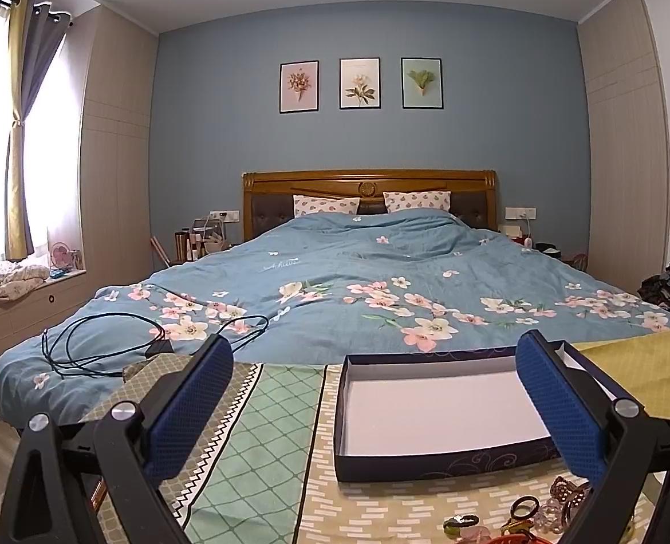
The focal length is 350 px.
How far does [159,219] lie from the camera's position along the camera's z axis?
2707 millimetres

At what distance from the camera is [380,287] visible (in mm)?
978

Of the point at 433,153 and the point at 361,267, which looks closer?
the point at 361,267

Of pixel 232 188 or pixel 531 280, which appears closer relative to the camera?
pixel 531 280

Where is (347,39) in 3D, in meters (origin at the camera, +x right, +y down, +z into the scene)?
(0.052, -1.709, 2.202)

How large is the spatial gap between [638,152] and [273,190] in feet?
8.309

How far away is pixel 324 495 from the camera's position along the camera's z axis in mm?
241

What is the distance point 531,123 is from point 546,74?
0.454 m

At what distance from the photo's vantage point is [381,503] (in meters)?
0.230

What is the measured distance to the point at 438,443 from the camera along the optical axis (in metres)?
0.293

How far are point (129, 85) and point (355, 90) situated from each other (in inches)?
71.65

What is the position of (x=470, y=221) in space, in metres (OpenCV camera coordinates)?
(0.914, -0.335, 2.248)

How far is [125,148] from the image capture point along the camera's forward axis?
227.5cm

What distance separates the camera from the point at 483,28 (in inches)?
79.96

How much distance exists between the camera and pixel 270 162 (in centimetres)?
247.9

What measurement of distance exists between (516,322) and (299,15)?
2.649 m
